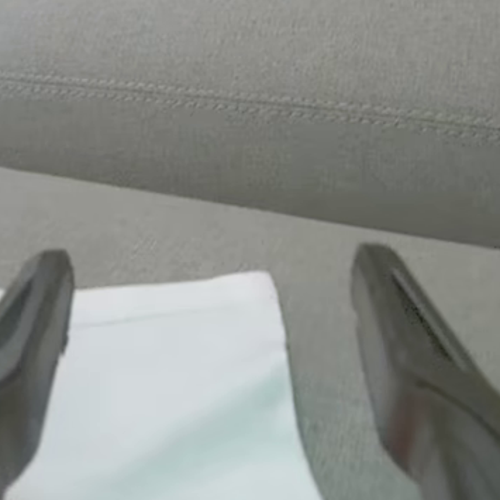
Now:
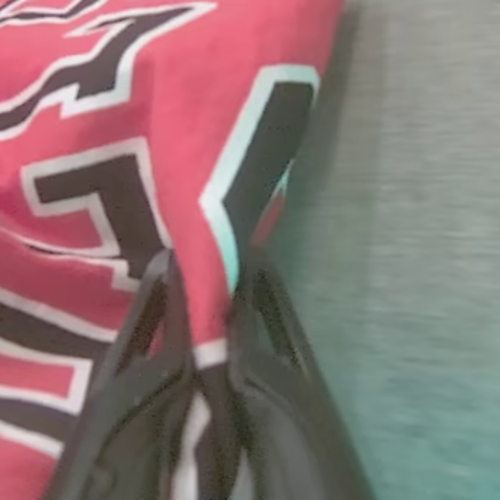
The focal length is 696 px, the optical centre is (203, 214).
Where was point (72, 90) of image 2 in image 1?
out of view
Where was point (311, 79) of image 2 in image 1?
out of view
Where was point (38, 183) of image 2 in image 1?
out of view
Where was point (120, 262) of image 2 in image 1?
out of view
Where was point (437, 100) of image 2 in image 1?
out of view
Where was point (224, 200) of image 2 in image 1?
out of view
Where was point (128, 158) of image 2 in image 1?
out of view
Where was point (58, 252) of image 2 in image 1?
out of view
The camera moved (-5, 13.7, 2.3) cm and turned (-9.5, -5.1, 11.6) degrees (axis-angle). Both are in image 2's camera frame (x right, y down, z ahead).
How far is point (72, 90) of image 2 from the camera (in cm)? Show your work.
Same point in image 1: out of view, so can't triangulate
Depth by eye ≈ 11.4 cm
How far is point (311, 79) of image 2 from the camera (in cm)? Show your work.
Same point in image 1: out of view, so can't triangulate
Depth by eye ≈ 11.2 cm
